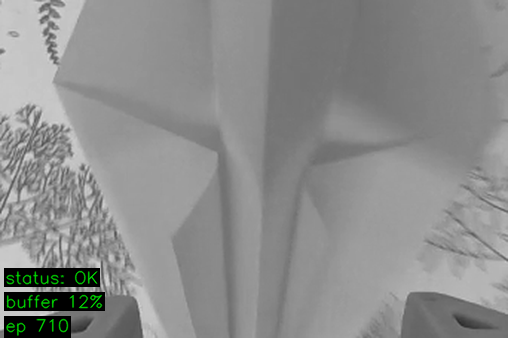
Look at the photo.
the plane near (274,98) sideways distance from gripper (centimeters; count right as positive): 0.1
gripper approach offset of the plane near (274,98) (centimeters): 7.4
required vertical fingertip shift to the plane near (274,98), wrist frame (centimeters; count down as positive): -0.5
